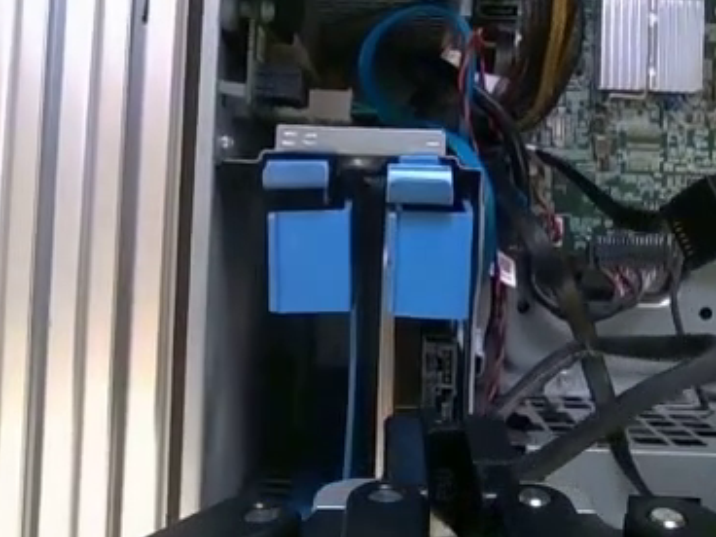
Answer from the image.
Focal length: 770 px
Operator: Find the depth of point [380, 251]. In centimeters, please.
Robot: 20.6 centimeters
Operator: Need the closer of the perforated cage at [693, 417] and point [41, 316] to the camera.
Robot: The perforated cage at [693, 417]
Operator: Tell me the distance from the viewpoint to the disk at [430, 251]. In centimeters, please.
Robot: 19.7 centimeters
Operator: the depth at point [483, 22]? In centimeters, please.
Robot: 31.9 centimeters
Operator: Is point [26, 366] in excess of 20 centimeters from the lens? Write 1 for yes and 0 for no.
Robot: 1
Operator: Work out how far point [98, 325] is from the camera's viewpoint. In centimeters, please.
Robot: 36.4 centimeters
